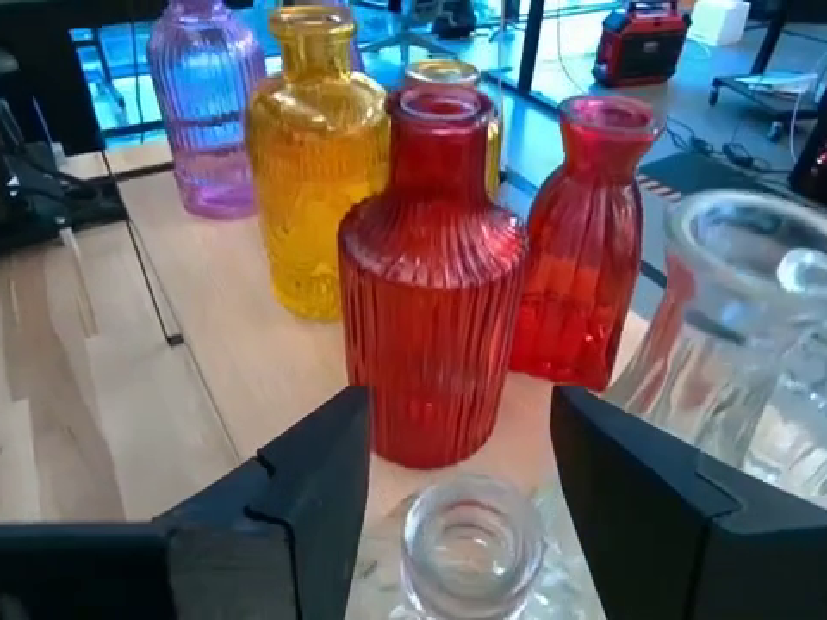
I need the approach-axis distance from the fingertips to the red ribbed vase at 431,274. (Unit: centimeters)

6

